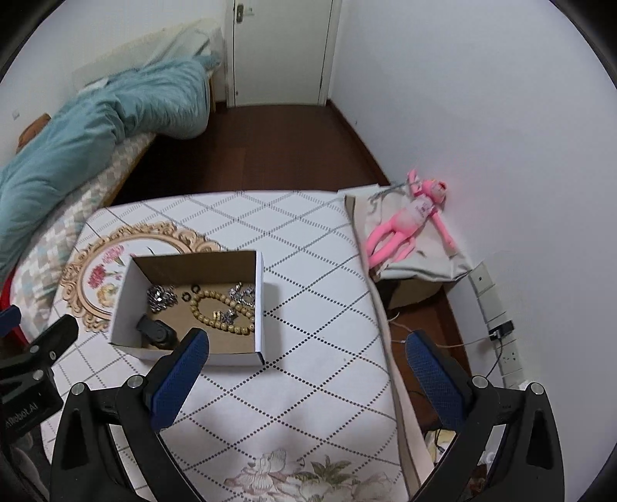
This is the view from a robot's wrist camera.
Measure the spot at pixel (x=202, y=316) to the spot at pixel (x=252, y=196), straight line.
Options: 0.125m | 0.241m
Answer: 0.241m
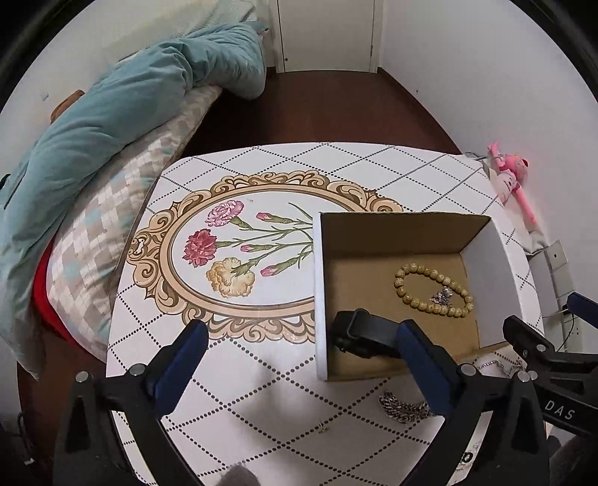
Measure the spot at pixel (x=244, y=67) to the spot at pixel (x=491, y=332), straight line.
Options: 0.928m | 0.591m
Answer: 0.928m
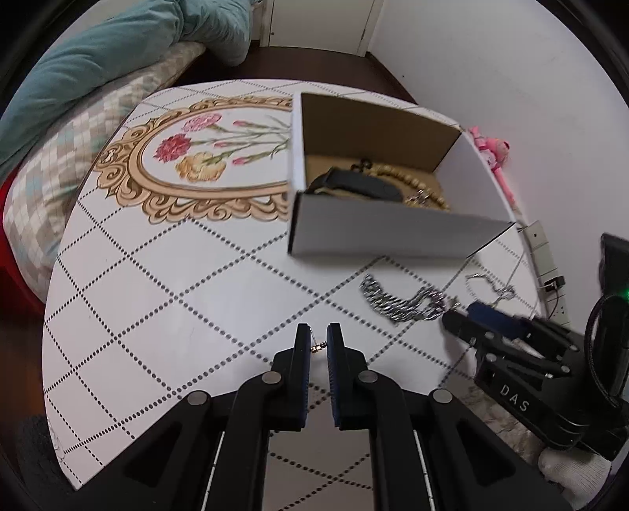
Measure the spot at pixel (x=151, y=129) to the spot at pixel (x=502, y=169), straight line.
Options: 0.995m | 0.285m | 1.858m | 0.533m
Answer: 0.995m
